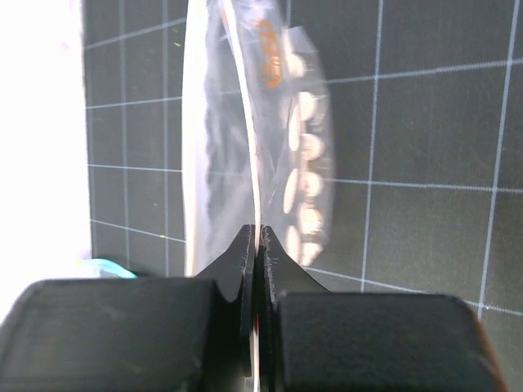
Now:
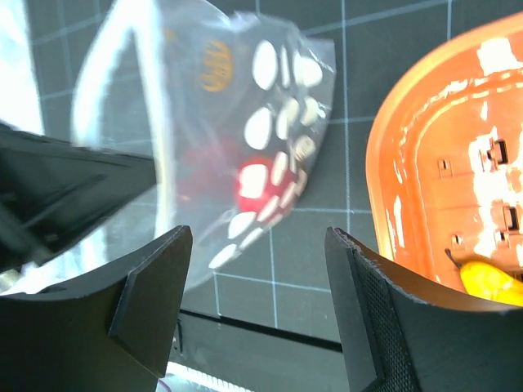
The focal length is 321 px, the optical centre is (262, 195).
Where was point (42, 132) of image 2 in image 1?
[86, 145]
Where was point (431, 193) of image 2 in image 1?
out of view
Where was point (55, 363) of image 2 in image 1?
on the gripper
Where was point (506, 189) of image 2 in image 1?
out of view
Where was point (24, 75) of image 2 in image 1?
[73, 82]
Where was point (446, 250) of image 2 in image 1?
out of view
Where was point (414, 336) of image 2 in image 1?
on the gripper
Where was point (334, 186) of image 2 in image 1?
[465, 269]
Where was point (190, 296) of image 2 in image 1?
hidden
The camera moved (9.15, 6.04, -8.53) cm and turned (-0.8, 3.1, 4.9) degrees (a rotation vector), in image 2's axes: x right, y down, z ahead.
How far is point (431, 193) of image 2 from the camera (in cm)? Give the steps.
In image 1: out of view, so can't triangulate
Depth by eye ≈ 32.4 cm
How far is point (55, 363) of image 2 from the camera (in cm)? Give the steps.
In image 1: it moves with the camera, so can't triangulate
Depth by eye ≈ 5.8 cm
